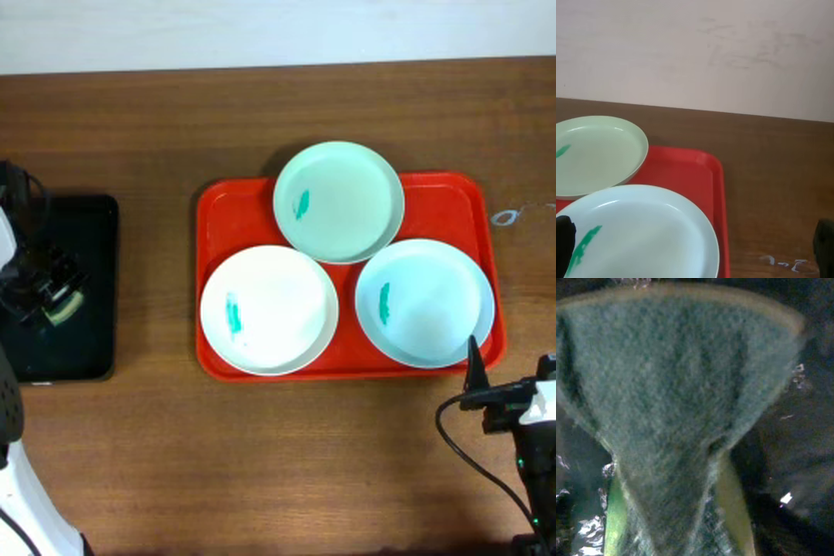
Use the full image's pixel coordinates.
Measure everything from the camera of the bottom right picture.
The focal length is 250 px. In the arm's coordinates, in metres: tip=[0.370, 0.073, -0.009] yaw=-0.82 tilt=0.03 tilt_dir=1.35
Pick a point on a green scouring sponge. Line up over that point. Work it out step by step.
Green scouring sponge: at (672, 394)
Going straight down, the gripper lands at: (662, 506)
Gap right in the image ≈ 0.003 m
Gap up in the image ≈ 0.048 m
Image right, in the arm's axes = (cos(yaw), sin(yaw)) = (cos(-0.82), sin(-0.82)) = (0.682, -0.731)
Image up, in the arm's axes = (-sin(yaw), cos(yaw)) = (0.731, 0.682)
Move = gap right × image right + gap up × image up = 0.003 × (0.682, -0.731) + 0.048 × (0.731, 0.682) = (0.037, 0.031) m
Target = tip + move = (0.370, 0.073) + (0.037, 0.031) = (0.407, 0.104) m
Distance to move = √(0.037² + 0.031²) = 0.048 m
Already lined up (within 0.02 m)? 0.048 ≥ 0.02, so no
